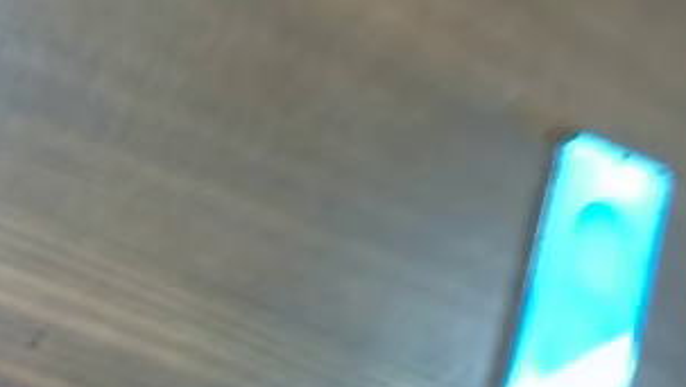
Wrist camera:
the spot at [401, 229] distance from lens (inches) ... 12.5
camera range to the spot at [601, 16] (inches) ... 14.2
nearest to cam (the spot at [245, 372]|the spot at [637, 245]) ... spot at [245, 372]
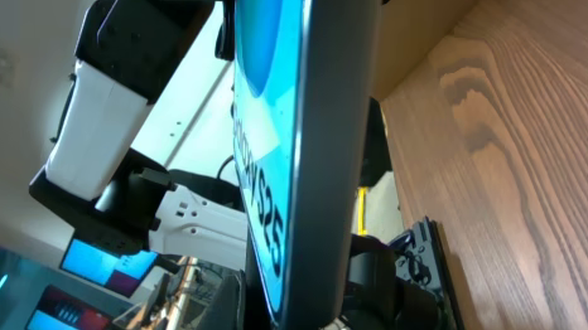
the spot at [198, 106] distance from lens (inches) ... 119.4
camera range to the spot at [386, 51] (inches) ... 34.2
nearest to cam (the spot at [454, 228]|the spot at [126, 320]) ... spot at [454, 228]
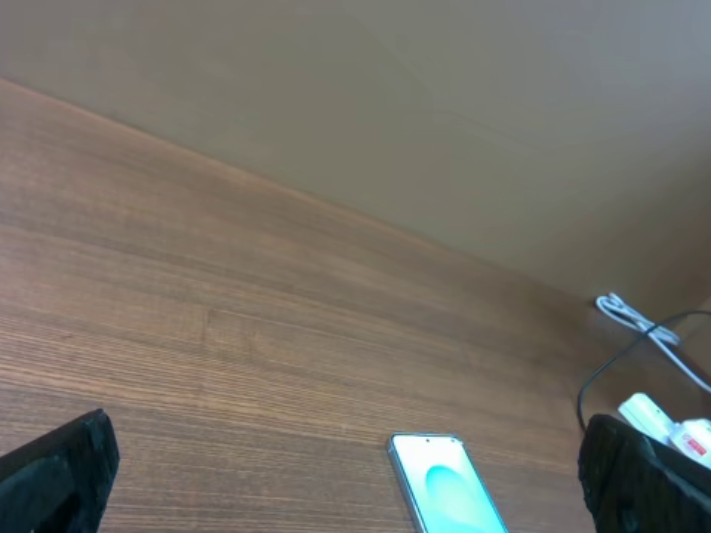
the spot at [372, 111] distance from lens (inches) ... 23.5
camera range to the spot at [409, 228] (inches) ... 28.2
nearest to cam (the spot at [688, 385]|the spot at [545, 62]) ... spot at [545, 62]
